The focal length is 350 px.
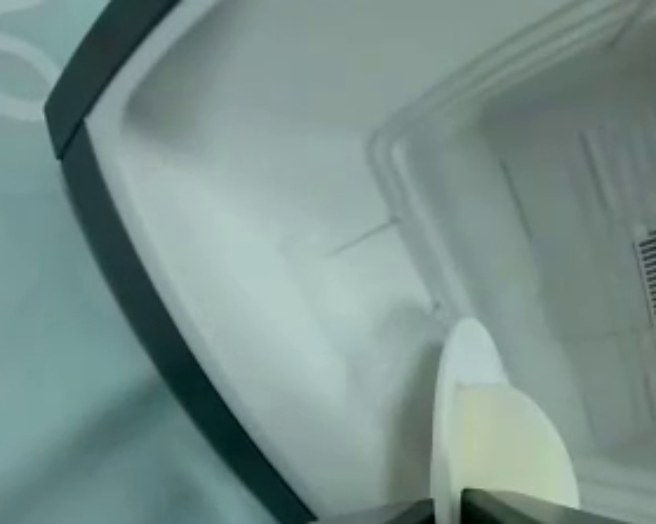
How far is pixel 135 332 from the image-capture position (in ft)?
0.43

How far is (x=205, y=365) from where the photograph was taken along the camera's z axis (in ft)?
0.33

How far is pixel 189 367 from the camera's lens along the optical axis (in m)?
0.13

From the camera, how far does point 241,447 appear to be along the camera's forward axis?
0.13m

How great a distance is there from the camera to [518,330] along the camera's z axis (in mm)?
241

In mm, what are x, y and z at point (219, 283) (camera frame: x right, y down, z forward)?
(-31, 6, 107)

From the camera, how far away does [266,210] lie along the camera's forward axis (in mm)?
124

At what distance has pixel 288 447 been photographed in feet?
0.34

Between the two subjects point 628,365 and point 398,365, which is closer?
point 398,365

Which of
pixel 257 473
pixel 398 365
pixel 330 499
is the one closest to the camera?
pixel 330 499

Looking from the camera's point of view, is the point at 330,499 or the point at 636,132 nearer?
the point at 330,499

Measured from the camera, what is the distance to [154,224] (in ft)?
0.32

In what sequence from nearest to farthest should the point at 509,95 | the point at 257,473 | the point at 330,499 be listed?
the point at 330,499 → the point at 257,473 → the point at 509,95

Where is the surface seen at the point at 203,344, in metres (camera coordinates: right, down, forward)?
(-0.035, 0.022, 0.100)

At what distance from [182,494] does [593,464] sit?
33.6 centimetres

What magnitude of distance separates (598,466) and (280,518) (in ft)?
0.97

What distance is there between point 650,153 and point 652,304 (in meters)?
0.11

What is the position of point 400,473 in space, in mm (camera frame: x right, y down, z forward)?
(25, 87, 128)

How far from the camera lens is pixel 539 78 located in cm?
18.8

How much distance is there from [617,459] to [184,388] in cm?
35.0

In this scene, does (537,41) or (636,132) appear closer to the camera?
(537,41)

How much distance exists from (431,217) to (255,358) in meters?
0.17

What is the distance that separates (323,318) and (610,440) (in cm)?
30.0
